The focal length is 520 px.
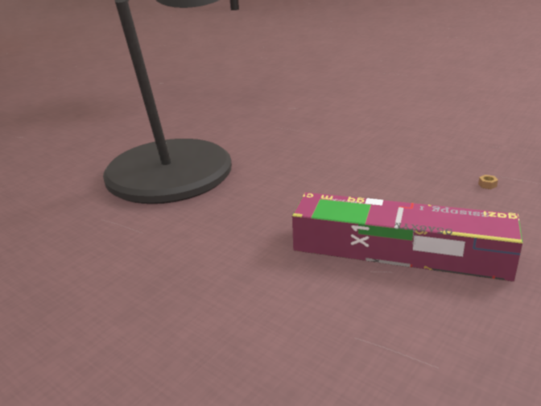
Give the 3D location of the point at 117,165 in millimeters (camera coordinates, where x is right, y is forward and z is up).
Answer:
(-185, 624, 45)

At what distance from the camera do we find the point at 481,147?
654mm

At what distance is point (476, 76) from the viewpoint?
2.949 ft

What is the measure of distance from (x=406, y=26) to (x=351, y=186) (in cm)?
83.8

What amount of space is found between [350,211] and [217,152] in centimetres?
23.5

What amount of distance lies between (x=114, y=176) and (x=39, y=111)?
14.99 inches

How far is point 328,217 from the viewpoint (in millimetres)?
455

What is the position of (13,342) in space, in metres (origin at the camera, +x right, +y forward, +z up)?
(-0.198, 0.391, -0.107)

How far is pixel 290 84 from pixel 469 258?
0.573 m

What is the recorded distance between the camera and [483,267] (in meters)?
0.429

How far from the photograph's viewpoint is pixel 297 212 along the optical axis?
0.465m

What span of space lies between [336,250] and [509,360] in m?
0.161

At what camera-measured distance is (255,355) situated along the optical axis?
37.0 centimetres

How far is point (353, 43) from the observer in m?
1.169

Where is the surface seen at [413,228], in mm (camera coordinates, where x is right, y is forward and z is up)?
(116, 432, -21)

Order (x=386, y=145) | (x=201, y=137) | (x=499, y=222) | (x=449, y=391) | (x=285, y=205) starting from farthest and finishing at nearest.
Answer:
1. (x=201, y=137)
2. (x=386, y=145)
3. (x=285, y=205)
4. (x=499, y=222)
5. (x=449, y=391)

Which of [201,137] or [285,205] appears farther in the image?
[201,137]

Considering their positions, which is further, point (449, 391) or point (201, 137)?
point (201, 137)

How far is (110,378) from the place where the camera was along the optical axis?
1.171 feet

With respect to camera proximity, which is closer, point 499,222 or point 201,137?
point 499,222

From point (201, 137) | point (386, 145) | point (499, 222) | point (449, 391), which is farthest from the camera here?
point (201, 137)

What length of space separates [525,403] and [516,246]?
127mm

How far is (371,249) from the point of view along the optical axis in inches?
17.82
